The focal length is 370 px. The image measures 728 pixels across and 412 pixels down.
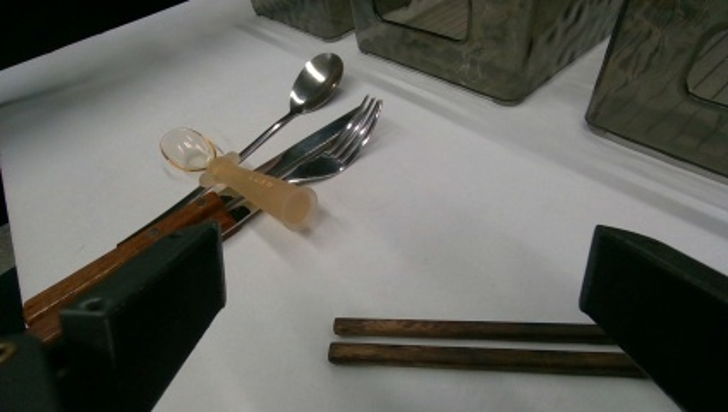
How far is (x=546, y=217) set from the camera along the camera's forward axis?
16.5cm

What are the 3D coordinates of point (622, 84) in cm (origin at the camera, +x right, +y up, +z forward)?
(12.0, 5.6, 17.1)

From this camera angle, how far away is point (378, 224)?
17.9 cm

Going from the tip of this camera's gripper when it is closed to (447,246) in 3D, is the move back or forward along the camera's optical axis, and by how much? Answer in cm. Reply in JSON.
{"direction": "forward", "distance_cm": 5.1}

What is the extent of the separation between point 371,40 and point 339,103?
0.066 metres

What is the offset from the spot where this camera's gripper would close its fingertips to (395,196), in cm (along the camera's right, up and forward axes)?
(0.7, 1.1, 7.6)

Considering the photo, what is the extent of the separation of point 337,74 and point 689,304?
0.233 meters

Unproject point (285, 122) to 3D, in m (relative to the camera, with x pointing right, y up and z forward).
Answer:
(-0.052, 0.056, 0.251)

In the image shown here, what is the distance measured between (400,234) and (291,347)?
0.068 meters

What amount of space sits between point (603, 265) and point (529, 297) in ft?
0.217

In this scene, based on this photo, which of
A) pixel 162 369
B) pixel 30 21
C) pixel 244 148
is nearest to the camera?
pixel 162 369

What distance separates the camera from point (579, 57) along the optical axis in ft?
0.800

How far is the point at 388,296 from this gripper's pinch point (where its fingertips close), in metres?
0.049

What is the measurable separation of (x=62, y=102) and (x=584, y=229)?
0.433 meters

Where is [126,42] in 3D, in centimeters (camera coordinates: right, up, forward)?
(-27.7, 19.1, 43.1)

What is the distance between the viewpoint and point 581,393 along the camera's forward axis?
11.6 cm

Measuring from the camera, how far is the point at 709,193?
0.521ft

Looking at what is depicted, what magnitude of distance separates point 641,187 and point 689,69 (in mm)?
50

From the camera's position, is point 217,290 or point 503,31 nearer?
point 217,290

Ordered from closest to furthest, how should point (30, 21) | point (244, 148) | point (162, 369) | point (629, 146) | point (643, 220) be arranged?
point (162, 369)
point (643, 220)
point (629, 146)
point (244, 148)
point (30, 21)

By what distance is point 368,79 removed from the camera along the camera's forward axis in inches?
10.72

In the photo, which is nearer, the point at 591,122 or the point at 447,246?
the point at 447,246

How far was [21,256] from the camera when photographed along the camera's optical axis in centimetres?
20.6

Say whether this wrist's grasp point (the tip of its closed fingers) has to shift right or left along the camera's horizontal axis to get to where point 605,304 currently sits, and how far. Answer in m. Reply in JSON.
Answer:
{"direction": "right", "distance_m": 0.043}

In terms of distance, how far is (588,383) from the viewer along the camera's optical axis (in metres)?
0.118

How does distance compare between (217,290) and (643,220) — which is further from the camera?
(643,220)

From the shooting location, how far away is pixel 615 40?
6.45 inches
